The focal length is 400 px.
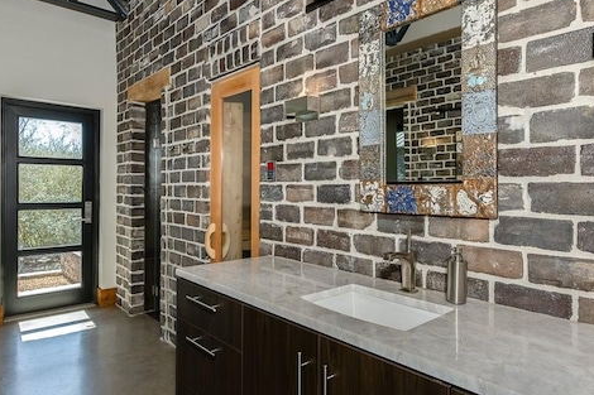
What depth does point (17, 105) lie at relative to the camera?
400 cm

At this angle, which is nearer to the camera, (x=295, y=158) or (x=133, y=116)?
(x=295, y=158)

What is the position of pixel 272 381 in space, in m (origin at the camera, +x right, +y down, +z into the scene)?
(-0.09, 0.65, 1.43)

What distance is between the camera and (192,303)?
187 centimetres

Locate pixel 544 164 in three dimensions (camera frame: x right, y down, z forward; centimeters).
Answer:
(79, -11, 129)

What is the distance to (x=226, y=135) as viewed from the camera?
2.95 m

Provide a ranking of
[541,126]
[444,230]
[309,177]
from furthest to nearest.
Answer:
[309,177]
[444,230]
[541,126]

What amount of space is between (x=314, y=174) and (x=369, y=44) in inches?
27.6

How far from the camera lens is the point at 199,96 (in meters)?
3.17

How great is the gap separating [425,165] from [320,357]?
2.84ft

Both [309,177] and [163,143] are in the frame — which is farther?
[163,143]

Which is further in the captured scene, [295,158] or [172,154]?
[172,154]

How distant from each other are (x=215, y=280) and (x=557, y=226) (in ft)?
4.26

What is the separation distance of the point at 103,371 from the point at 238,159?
6.14 feet

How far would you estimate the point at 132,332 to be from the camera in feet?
12.5

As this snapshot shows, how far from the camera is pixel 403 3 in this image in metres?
1.68

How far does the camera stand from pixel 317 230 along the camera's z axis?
83.5 inches

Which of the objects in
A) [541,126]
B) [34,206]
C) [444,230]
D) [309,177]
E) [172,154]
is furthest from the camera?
[34,206]

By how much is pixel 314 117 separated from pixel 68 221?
3.50 meters

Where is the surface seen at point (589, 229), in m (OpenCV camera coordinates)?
(0.87, 0.09, 1.21)

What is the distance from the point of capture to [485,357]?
980mm

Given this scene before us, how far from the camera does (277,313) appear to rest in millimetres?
1414

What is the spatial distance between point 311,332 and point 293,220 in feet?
3.39
